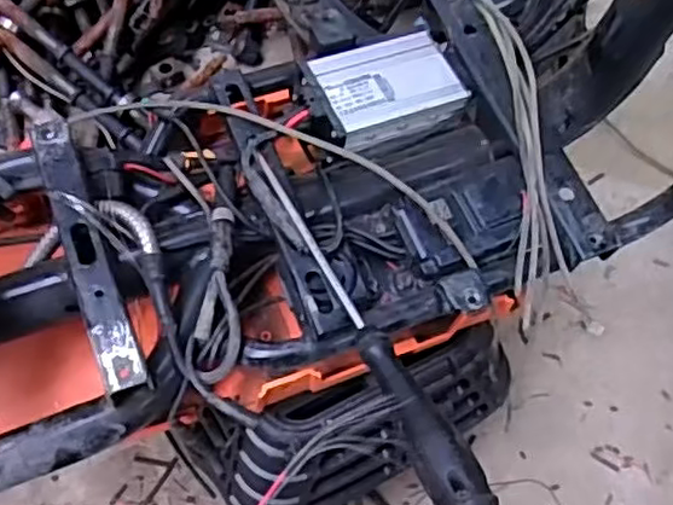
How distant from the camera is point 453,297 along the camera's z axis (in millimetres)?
469

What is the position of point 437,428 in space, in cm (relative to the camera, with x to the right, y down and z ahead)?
(4.8, 8.4, 36.4)

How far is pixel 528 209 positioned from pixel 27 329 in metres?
0.330

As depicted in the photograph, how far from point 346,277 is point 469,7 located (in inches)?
9.26

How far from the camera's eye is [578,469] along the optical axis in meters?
0.750

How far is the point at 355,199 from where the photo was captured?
0.530 meters

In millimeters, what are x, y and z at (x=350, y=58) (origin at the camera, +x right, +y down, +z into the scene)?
(10, -139, 546)

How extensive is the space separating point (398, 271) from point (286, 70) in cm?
17.2

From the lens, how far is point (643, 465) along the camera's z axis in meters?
0.756

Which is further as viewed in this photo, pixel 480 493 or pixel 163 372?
pixel 163 372

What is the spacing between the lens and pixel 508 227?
49.7 centimetres

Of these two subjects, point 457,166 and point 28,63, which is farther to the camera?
point 28,63

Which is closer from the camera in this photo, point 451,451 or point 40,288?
point 451,451

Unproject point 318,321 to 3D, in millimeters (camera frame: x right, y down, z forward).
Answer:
(-11, 42, 460)

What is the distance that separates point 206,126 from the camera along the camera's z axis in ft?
1.932

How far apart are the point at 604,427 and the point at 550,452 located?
0.064 m

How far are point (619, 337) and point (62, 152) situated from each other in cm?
59.6

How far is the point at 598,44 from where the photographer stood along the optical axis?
1.640 ft

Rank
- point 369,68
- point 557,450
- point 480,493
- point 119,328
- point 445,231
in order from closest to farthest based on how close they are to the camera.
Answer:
point 480,493 → point 119,328 → point 445,231 → point 369,68 → point 557,450

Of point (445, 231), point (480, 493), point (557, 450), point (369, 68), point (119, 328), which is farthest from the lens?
point (557, 450)

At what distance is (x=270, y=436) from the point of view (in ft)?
1.720

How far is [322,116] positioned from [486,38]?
0.458 feet

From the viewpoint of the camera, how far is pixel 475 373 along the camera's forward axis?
58.0cm
